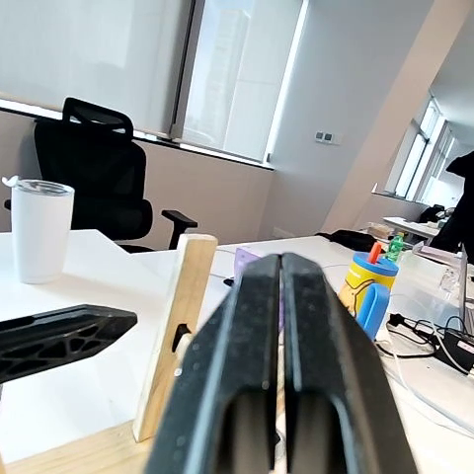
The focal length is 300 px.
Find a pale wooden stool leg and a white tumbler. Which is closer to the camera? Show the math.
Pale wooden stool leg: pixel (175, 310), depth ≈ 22.1 cm
White tumbler: pixel (41, 202), depth ≈ 48.1 cm
Depths: 22.1 < 48.1
Closer to the camera: pale wooden stool leg
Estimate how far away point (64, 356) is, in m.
0.167
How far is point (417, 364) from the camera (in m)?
0.631
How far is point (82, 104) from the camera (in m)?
1.342
